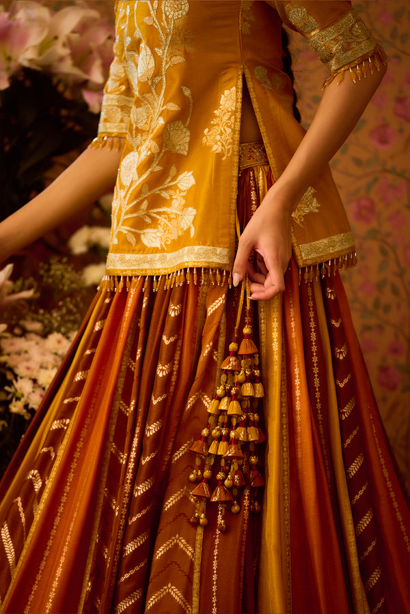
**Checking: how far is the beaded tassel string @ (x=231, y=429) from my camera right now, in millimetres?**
1025 millimetres

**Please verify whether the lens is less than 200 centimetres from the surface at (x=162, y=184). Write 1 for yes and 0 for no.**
1

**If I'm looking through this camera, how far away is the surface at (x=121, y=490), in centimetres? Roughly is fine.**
103 centimetres

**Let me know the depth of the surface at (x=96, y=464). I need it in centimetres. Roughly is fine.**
105 centimetres

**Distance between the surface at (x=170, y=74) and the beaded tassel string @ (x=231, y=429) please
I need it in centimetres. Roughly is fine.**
51 centimetres

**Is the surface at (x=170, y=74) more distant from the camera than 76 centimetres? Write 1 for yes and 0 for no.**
1

